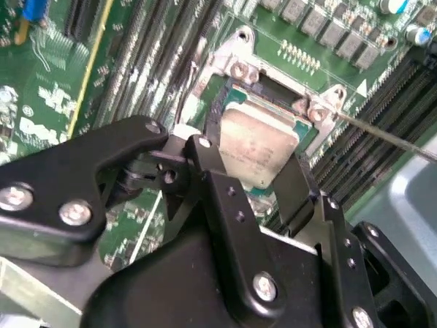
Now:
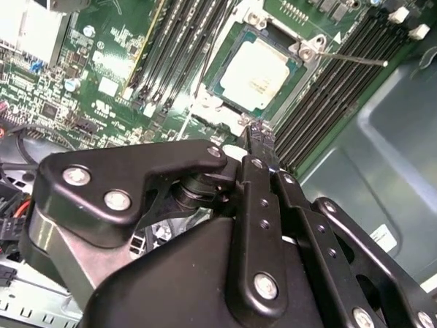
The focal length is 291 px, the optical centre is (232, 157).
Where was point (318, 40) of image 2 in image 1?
[334, 93]
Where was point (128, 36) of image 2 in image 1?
[64, 99]
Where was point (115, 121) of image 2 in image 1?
hidden
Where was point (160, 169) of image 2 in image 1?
on the gripper
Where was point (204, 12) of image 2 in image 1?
[168, 63]
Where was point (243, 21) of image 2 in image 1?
[225, 74]
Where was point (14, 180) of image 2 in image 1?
out of view
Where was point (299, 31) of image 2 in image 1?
[307, 82]
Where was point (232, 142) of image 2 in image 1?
hidden
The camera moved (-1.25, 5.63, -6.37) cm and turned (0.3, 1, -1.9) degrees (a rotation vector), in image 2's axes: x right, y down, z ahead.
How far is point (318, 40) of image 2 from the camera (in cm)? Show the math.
Same point in image 1: (334, 93)
Lens distortion: small
With the camera's turn undone = (334, 93) rotated by (-0.3, -1, 1.9) degrees = (330, 98)
Parallax in y = 98 - 40 = 58 px
Pixels from centre = 98 - 157 = -59 px
Depth = (focal length × move down - pixels from centre × move ahead) / parallax = (291 × 5.63 - (-59) × (-6.37)) / 58 = (1638.33 - 375.83) / 58 = 1262.5 / 58 = 21.8 cm
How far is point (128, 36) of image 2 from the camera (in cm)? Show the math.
Same point in image 1: (64, 99)
Lens distortion: small
With the camera's turn undone = (64, 99) rotated by (-0.3, -1, 1.9) degrees = (59, 94)
Parallax in x = 59 - 128 = -69 px
Pixels from centre = 59 - 232 = -173 px
Depth = (focal length × move right - pixels from centre × move ahead) / parallax = (291 × (-1.25) - (-173) × (-6.37)) / (-69) = (-363.75 - 1102.01) / (-69) = -1465.76 / (-69) = 21.2 cm
